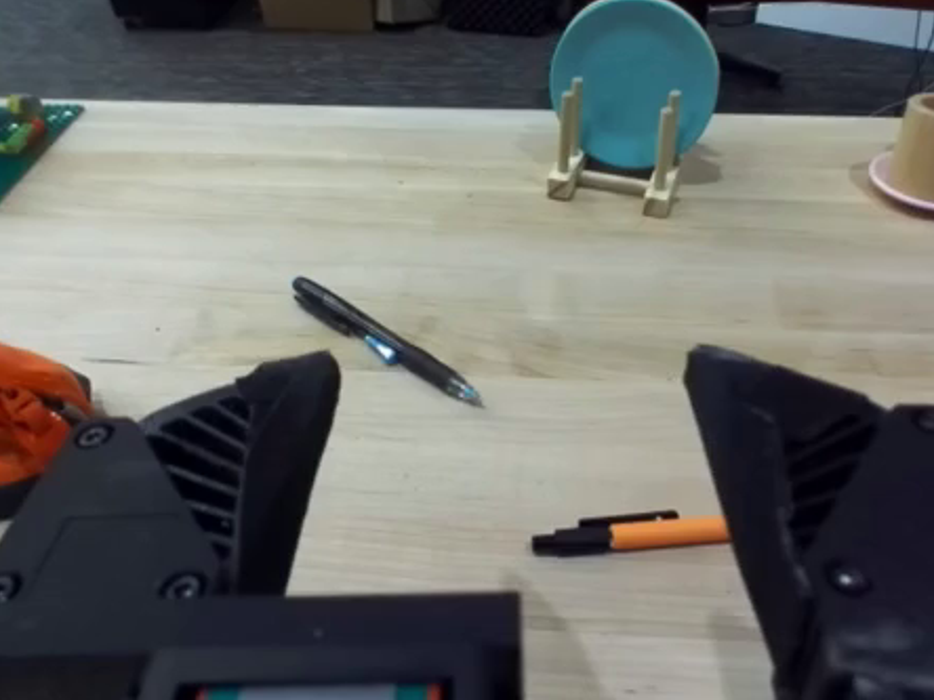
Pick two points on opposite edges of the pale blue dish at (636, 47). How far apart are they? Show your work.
True size ≈ 11.4 cm
Edge pixels: (584, 8), (686, 147)
Apparent size = √((686 − 584)² + (147 − 8)²) = 172 px
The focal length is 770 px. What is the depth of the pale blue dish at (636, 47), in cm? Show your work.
Depth = focal length × true size ÷ apparent size = 770 × 11.4 ÷ 172 = 51.0 cm
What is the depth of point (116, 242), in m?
0.498
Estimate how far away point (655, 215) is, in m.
0.515
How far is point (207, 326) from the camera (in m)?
0.435
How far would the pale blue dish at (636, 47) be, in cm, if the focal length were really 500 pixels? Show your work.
Depth = focal length × true size ÷ apparent size = 500 × 11.4 ÷ 172 = 33.1 cm
